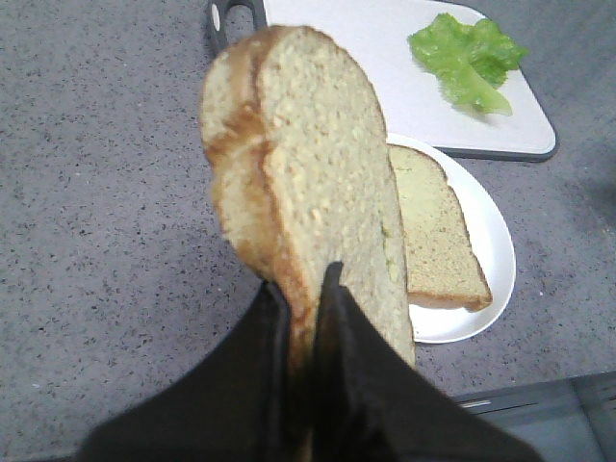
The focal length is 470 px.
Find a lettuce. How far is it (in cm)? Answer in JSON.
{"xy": [472, 58], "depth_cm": 50.5}
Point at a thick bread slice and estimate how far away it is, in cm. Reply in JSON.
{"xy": [446, 274], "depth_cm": 33.6}
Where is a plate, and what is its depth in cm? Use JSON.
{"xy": [437, 326], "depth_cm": 33.6}
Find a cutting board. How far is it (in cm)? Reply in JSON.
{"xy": [372, 29], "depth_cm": 51.4}
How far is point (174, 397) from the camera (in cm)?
6.7
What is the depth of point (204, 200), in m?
0.343
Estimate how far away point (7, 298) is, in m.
0.270
